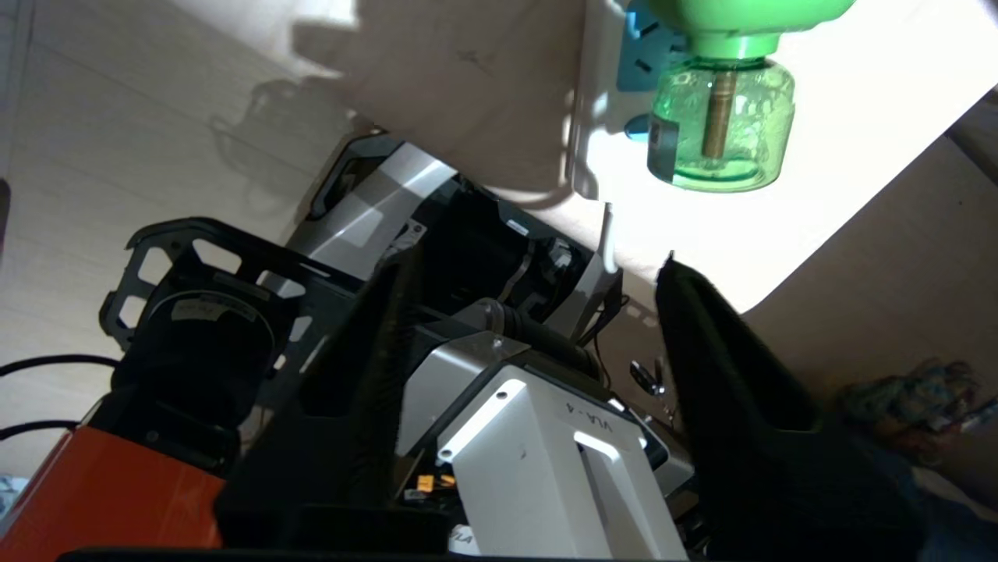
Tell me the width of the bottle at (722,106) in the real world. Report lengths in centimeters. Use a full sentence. Measured across, the bottle at (722,106) comes to 4.4 cm.
